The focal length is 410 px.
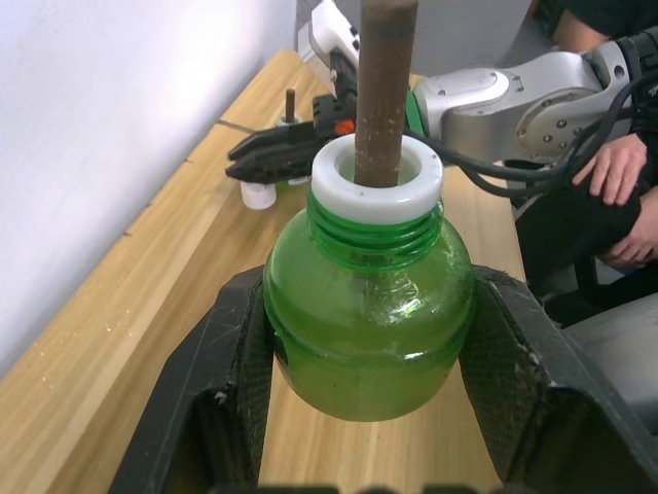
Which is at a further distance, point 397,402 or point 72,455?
point 72,455

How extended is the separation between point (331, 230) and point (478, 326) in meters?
0.037

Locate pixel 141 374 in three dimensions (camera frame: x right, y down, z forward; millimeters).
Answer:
(-109, 74, 233)

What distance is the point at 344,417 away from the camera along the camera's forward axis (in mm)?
82

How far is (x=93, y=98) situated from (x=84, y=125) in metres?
0.018

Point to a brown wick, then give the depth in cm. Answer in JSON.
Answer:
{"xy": [384, 93], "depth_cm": 5.7}

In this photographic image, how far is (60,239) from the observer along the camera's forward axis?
265mm

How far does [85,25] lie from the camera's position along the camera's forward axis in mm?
238

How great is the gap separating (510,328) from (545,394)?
0.038 feet

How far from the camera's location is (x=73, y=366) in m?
0.232

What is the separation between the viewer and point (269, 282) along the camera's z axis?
3.03 inches

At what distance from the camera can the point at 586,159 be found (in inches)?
9.12

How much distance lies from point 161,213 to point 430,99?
218 mm

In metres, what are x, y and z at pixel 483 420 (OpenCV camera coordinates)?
(0.029, 0.033, 0.077)

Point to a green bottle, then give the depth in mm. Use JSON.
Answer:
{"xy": [368, 310], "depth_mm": 68}

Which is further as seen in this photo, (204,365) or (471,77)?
(471,77)

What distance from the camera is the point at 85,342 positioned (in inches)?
9.55

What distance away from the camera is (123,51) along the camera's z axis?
0.278m
